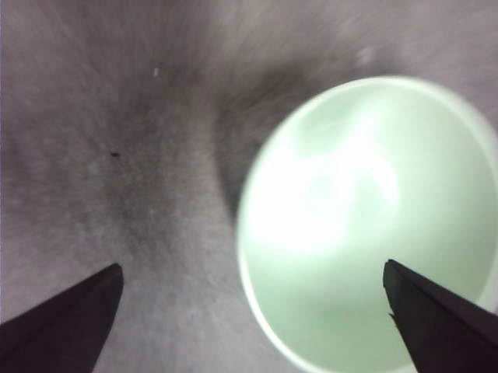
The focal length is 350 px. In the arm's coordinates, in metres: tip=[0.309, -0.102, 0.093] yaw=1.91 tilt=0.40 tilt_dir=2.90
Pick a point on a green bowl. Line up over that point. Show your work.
Green bowl: pixel (379, 171)
Going straight down, the gripper lands at: (241, 252)
Error right in the picture ≈ 0.092 m
Error up in the picture ≈ 0.036 m
Picture right, in the arm's axes = (cos(yaw), sin(yaw)) = (cos(1.91), sin(1.91)) = (-0.333, 0.943)
Picture up, in the arm's axes = (-sin(yaw), cos(yaw)) = (-0.943, -0.333)
Move = error right * picture right + error up * picture up = 0.092 * (-0.333, 0.943) + 0.036 * (-0.943, -0.333) = (-0.065, 0.075) m
Target = tip + move = (0.309, -0.102) + (-0.065, 0.075) = (0.244, -0.027) m
Length of the move = sqrt((-0.065)^2 + 0.075^2) = 0.099 m
Already lined up (within 0.02 m)? 0.099 >= 0.02, so no
